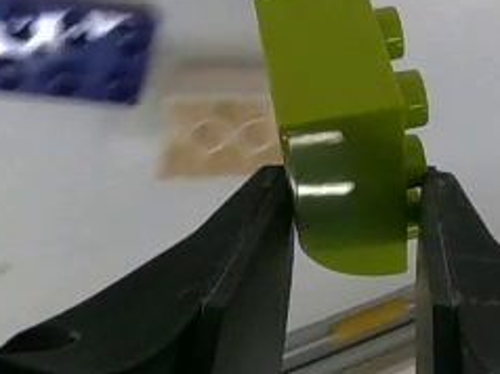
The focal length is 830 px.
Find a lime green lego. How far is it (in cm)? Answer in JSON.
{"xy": [349, 110], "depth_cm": 12.6}
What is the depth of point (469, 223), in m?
0.11
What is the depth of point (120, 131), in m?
0.27
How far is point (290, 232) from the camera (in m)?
0.14
